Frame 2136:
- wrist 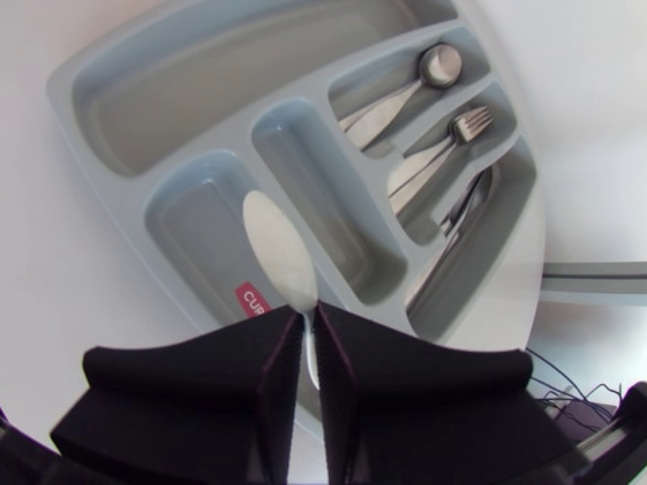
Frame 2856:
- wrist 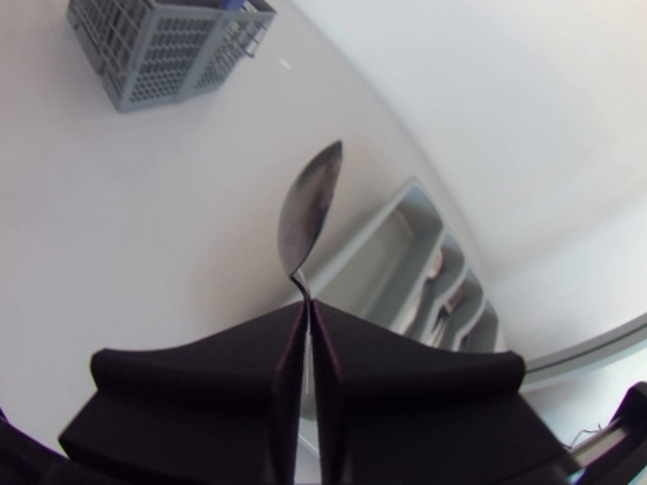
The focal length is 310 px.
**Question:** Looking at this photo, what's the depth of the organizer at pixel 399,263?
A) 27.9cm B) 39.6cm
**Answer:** B

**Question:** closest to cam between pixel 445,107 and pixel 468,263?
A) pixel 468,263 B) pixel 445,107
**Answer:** A

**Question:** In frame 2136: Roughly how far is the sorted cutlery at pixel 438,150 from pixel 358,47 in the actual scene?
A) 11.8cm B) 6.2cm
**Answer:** A

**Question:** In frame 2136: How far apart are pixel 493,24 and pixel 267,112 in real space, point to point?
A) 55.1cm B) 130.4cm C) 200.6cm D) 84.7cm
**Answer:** A

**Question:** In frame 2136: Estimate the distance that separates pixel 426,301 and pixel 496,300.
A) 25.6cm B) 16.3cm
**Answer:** B

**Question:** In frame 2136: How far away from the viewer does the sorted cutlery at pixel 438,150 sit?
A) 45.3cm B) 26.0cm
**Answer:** B

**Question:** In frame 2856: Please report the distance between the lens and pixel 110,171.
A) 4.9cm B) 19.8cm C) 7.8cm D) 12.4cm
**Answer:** B

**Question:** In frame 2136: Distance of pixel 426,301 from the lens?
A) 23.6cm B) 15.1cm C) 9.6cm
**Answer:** A

